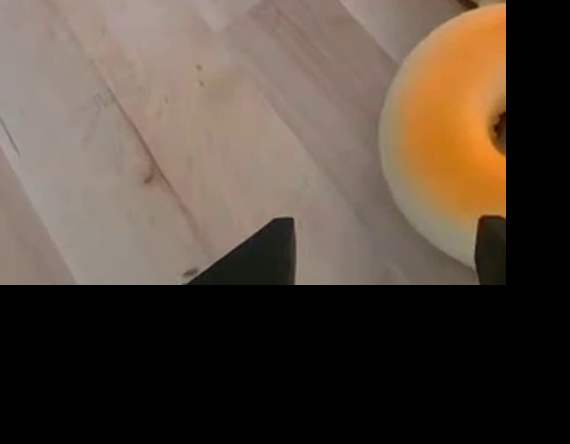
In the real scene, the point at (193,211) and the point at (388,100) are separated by 3.1 inches, point to point.
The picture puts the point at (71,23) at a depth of 9.3 inches.
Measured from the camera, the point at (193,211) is 7.8 inches away.
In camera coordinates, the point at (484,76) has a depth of 6.1 inches.
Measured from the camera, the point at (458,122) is 6.0 inches away.
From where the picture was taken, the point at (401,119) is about 6.2 inches away.
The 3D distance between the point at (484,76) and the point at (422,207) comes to 1.7 inches.
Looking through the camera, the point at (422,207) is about 5.9 inches away.
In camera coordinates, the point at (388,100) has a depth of 6.5 inches.
